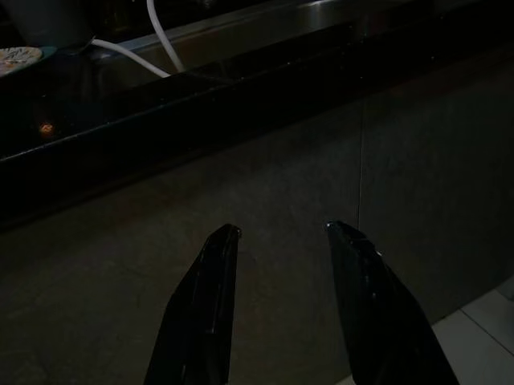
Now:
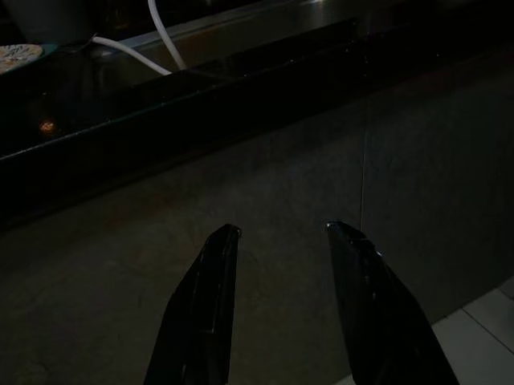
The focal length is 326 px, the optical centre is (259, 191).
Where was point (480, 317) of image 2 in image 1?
[479, 317]
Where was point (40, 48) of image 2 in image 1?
[39, 51]
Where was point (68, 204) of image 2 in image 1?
[68, 206]
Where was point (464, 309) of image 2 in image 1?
[463, 310]
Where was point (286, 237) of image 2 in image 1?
[284, 237]
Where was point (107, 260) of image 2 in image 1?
[106, 261]
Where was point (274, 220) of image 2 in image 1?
[272, 221]
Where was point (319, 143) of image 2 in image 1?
[316, 145]
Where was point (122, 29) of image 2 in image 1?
[121, 31]
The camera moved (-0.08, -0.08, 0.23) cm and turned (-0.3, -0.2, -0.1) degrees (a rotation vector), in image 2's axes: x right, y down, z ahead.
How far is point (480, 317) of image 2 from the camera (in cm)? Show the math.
Same point in image 1: (479, 317)
Lens distortion: small
With the camera's turn undone = (479, 317) rotated by (0.3, 0.2, 0.1) degrees = (480, 316)
Disparity in y = 316 − 317 = -1 px, too small to triangulate
Depth by eye ≈ 84.0 cm
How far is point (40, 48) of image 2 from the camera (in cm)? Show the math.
Same point in image 1: (39, 51)
Lens distortion: small
With the camera's turn undone = (39, 51) rotated by (0.3, 0.2, 0.1) degrees = (40, 49)
Disparity in y = 49 − 48 = 1 px, too small to triangulate
Depth by eye ≈ 43.7 cm
